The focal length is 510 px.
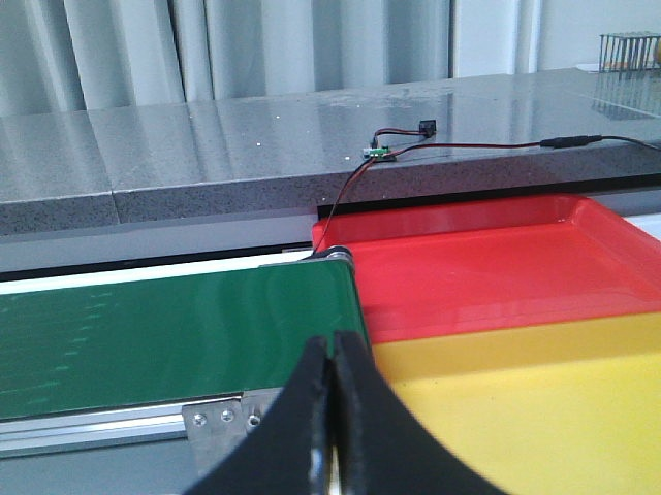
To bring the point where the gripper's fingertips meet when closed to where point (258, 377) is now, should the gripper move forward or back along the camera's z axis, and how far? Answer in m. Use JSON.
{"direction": "forward", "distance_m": 0.180}

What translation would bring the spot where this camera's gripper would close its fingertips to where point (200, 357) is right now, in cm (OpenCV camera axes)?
(-8.2, 4.4, 20.2)

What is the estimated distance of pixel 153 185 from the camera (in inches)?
22.34

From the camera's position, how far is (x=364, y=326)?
0.337 meters

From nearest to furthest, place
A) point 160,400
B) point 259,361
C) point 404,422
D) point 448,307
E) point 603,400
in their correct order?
point 404,422
point 160,400
point 259,361
point 603,400
point 448,307

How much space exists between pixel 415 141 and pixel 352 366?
57.8 cm

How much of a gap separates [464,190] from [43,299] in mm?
429

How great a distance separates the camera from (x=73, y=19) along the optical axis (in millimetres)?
1123

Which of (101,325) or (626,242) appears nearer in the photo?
(101,325)

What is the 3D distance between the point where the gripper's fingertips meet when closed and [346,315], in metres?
0.233

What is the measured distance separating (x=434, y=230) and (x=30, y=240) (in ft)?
1.523

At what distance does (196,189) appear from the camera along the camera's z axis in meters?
0.559

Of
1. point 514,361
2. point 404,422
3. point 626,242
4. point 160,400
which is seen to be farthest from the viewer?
point 626,242

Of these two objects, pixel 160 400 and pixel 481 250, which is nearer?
pixel 160 400

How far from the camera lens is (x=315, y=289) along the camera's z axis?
0.382 m

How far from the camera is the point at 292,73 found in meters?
1.245

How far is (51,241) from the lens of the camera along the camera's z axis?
0.585m

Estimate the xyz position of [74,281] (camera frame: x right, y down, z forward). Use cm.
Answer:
(-28.7, 5.2, 58.3)

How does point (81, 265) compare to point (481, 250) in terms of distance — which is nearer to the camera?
point (481, 250)

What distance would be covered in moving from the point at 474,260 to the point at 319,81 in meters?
0.838

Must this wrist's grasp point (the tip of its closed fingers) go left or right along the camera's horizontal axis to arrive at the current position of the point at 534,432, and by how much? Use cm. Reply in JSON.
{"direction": "right", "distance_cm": 13.0}

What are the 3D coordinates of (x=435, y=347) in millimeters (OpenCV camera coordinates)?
(80, 83, 379)

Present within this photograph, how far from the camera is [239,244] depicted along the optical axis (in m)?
0.609

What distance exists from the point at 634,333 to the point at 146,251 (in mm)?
497

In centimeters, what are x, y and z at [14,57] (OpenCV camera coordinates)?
(-71.2, -40.7, 116.9)

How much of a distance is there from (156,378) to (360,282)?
260 mm

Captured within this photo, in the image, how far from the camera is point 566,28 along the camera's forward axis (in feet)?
3.742
